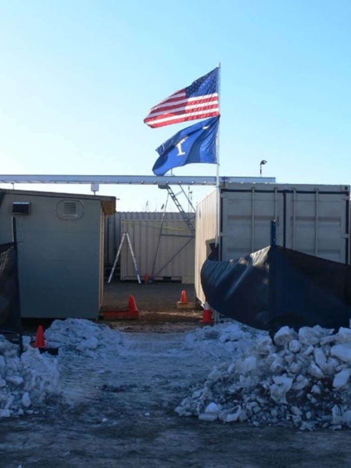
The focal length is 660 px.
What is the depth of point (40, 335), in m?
9.88
